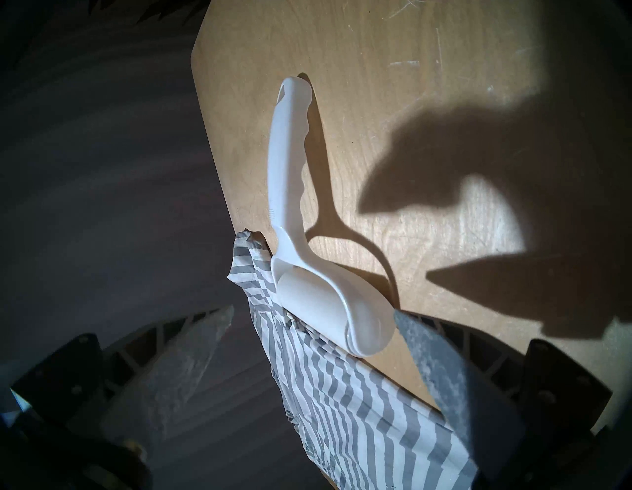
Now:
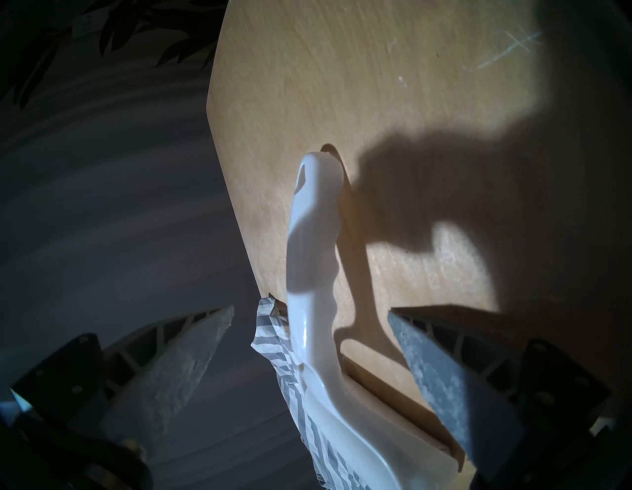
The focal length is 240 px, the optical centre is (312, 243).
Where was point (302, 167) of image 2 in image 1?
[282, 87]
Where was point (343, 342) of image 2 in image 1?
[310, 241]
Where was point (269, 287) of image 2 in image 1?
[245, 222]
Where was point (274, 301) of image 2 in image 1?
[250, 233]
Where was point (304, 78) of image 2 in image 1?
[287, 26]
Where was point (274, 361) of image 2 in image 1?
[248, 289]
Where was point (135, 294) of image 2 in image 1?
[108, 249]
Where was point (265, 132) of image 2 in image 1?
[251, 71]
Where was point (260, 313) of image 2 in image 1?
[236, 245]
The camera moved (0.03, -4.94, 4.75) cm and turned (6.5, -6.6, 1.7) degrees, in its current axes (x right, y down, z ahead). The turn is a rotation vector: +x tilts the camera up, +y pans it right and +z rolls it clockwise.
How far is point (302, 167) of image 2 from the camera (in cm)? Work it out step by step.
Same point in image 1: (282, 87)
Lens distortion: too large to triangulate
Depth ≈ 12.2 cm
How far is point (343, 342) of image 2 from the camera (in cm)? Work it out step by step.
Same point in image 1: (310, 241)
Lens distortion: small
Corrected for the turn = (310, 241) rotated by (-6.5, 6.6, -1.7) degrees = (338, 268)
Parallax in y = 268 − 342 = -74 px
Pixels from centre = 268 − 243 = 25 px
Depth = (focal length × move down − pixels from centre × move ahead) ÷ parallax = (240 × (-4.94) − 25 × 4.75) ÷ (-74) = (-1185.6 − 118.75) ÷ (-74) = -1304.35 ÷ (-74) = 17.6 cm
